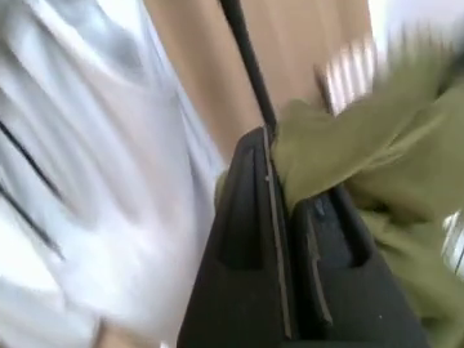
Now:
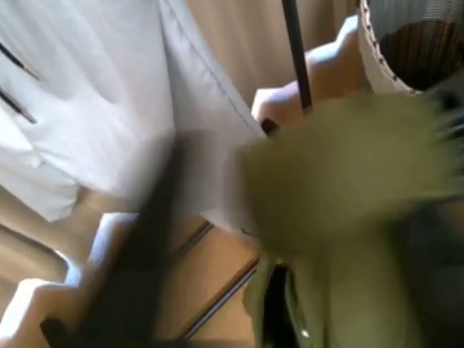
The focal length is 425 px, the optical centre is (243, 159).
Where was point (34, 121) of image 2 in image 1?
[62, 258]
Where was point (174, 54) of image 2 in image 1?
[194, 161]
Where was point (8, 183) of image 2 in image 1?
[20, 347]
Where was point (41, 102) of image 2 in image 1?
[70, 236]
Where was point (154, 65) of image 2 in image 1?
[179, 168]
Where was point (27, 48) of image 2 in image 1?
[64, 178]
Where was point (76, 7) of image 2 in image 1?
[117, 123]
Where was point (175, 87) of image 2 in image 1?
[197, 192]
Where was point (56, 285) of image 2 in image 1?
out of view
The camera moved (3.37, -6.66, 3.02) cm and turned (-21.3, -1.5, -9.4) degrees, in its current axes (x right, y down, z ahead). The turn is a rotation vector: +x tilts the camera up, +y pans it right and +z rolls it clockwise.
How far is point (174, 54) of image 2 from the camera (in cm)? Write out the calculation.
In image 1: (194, 161)
Lens distortion: small
Corrected for the turn = (194, 161) rotated by (21.3, 1.5, 9.4) degrees = (216, -11)
Shift in y = -11 − 54 = -65 px
Pixels from centre = -11 − 159 = -170 px
Depth = (focal length × move down − pixels from centre × move ahead) ÷ shift = (425 × (-6.66) − (-170) × 3.02) ÷ (-65) = (-2830.5 − (-513.4)) ÷ (-65) = -2317.1 ÷ (-65) = 35.6 cm
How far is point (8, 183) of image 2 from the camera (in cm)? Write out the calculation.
In image 1: (20, 347)
Lens distortion: small
Corrected for the turn = (20, 347) rotated by (21.3, 1.5, 9.4) degrees = (36, 144)
Shift in y = 144 − 183 = -39 px
Pixels from centre = 144 − 159 = -15 px
Depth = (focal length × move down − pixels from centre × move ahead) ÷ shift = (425 × (-6.66) − (-15) × 3.02) ÷ (-39) = (-2830.5 − (-45.3)) ÷ (-39) = -2785.2 ÷ (-39) = 71.4 cm
